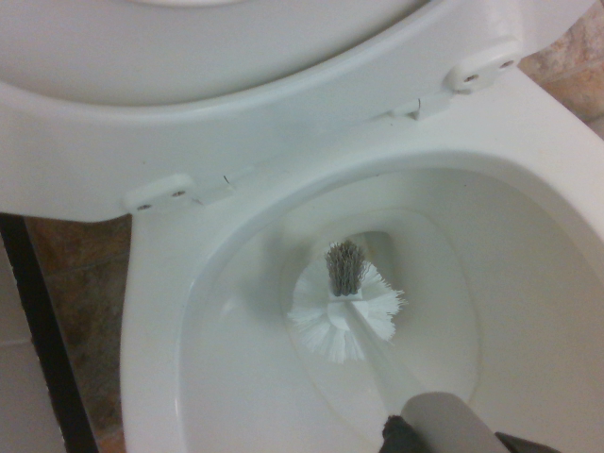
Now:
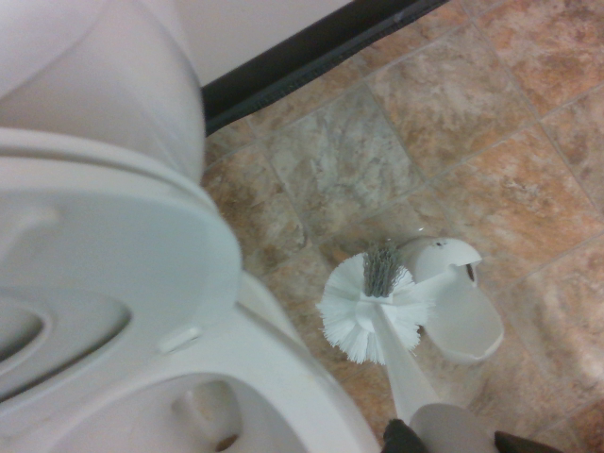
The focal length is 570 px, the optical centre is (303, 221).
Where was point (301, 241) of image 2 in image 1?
hidden
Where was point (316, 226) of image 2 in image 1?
hidden
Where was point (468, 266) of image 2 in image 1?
out of view
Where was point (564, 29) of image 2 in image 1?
out of view
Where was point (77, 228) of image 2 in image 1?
out of view
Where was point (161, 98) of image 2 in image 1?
out of view
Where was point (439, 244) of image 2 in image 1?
out of view
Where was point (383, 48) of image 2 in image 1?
out of view
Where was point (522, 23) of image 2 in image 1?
out of view
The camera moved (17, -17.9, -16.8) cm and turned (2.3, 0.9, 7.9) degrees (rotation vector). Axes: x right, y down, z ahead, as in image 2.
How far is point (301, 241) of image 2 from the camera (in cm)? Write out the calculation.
Match in image 1: hidden, so can't triangulate
Depth by eye ≈ 90.5 cm
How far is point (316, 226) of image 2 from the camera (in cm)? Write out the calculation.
Match in image 1: hidden, so can't triangulate
Depth by eye ≈ 90.7 cm
